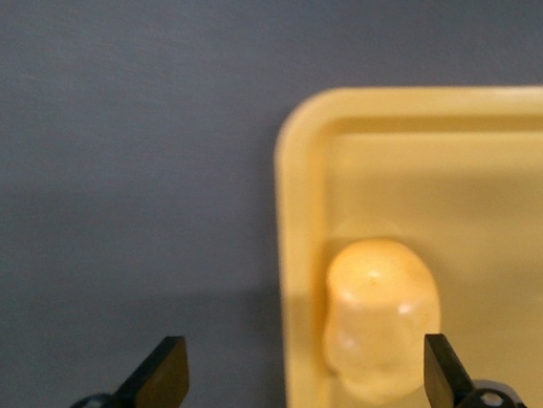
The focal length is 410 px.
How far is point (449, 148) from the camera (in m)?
0.240
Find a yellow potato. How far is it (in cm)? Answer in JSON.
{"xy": [384, 293], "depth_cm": 21.5}
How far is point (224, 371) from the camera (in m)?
0.273
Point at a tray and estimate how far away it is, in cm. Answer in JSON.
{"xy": [525, 192], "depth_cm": 24.7}
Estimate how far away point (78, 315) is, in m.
0.261
